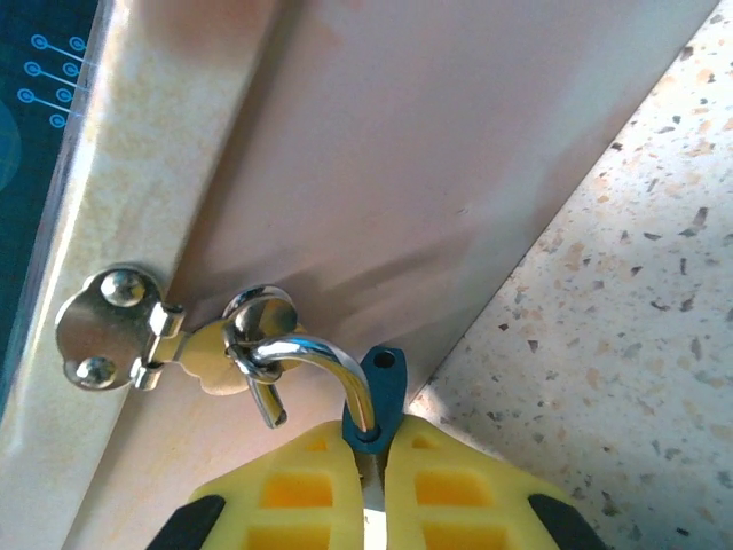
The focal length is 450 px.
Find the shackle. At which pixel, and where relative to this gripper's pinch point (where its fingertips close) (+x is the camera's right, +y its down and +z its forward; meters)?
(322, 353), offset (-0.009, -0.022, -0.016)

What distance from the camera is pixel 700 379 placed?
0.237 feet

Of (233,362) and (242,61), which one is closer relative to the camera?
(242,61)

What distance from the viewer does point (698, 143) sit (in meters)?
0.08

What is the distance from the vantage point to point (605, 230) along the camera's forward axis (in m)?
0.09

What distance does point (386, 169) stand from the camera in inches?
3.08

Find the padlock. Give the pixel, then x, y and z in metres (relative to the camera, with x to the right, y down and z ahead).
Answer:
(381, 389), at (0.003, 0.022, 0.091)

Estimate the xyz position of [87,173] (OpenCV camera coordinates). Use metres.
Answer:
(-0.037, -0.014, 0.058)

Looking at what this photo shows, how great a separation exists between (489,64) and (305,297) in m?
0.05

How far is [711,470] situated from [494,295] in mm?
52

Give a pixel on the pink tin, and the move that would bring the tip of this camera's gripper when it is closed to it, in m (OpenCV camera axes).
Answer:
(378,149), offset (0.000, -0.056, -0.017)

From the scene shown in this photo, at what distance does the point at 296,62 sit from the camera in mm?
62

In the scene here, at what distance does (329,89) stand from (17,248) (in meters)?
0.73

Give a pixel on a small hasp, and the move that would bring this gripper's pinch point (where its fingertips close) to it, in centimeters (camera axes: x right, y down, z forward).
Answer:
[120, 328], offset (-4.0, -2.7, -2.4)

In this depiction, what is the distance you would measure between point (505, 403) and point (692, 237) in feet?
0.16

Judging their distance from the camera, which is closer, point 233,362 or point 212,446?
point 233,362

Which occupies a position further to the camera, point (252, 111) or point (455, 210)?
point (455, 210)

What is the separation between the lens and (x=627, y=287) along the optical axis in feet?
0.28

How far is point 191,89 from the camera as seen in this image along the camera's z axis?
0.06 meters

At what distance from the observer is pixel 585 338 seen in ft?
0.29

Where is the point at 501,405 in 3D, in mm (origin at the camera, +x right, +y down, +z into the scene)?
(29, 28, 99)
